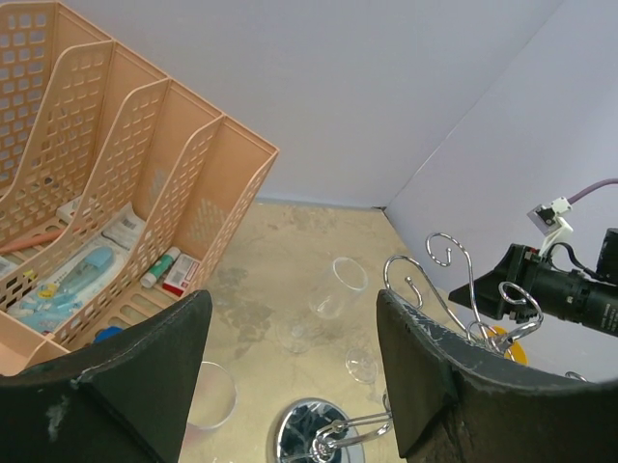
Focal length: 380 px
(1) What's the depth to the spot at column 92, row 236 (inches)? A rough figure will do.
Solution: About 20 inches.
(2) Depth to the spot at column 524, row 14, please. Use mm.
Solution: The spot at column 524, row 14 sits about 763 millimetres away.
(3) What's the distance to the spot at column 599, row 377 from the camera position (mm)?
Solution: About 713 millimetres from the camera.
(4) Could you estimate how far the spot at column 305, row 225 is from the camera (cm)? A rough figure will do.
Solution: The spot at column 305, row 225 sits about 86 centimetres away.
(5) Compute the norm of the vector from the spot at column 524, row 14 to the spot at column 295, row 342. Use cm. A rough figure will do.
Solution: About 80 centimetres.
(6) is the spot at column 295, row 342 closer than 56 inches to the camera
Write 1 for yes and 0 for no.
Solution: 1
